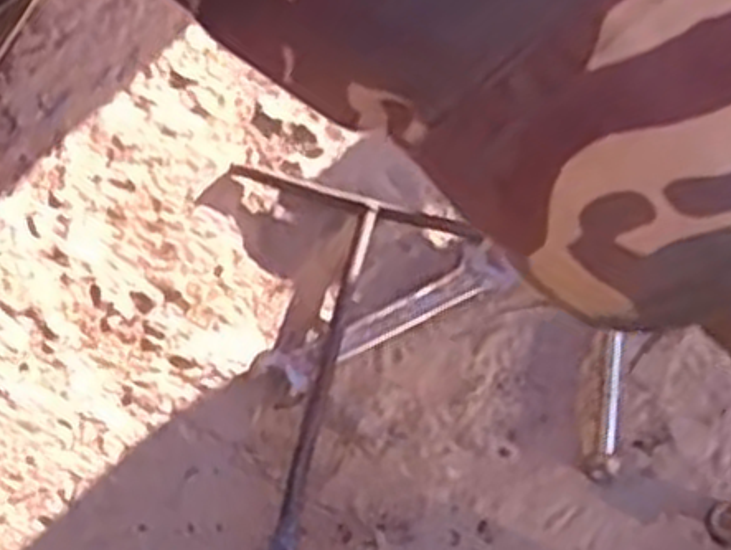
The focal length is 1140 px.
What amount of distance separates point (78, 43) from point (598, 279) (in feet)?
1.879

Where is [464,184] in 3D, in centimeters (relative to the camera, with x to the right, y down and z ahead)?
(1.9, -1.7, 23.2)

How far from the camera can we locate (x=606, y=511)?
63.4 cm

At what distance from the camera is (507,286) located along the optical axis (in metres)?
0.683

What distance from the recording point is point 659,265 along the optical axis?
0.674ft

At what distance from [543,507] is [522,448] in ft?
0.116

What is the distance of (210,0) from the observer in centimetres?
26.6

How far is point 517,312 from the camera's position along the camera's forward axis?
0.681 metres

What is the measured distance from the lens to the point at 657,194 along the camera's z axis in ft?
0.657

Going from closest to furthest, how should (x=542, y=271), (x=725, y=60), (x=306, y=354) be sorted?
(x=725, y=60) → (x=542, y=271) → (x=306, y=354)

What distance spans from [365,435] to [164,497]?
0.117m

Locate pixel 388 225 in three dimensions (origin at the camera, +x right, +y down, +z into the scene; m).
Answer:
(0.012, -0.029, 0.695)

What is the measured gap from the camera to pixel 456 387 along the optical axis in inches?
25.77

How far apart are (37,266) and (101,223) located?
48 mm

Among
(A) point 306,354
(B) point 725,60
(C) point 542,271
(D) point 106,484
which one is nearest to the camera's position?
(B) point 725,60

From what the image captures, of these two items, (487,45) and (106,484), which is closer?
(487,45)

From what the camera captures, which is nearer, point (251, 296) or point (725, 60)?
point (725, 60)

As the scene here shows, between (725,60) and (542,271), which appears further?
(542,271)

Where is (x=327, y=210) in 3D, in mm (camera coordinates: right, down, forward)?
(-24, -38, 692)

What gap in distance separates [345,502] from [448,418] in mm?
79

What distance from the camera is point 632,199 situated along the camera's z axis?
203 millimetres

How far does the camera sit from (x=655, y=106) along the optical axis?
0.198 meters

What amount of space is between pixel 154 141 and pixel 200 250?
81 mm
